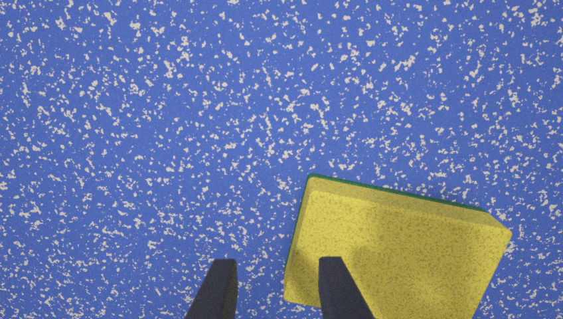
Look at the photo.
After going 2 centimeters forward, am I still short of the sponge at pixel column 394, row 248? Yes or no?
yes
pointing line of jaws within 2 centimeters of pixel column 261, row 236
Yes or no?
no
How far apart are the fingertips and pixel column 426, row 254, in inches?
4.1
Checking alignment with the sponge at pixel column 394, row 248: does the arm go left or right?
right
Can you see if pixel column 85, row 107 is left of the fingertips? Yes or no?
yes
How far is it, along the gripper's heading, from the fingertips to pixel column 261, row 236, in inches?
3.7
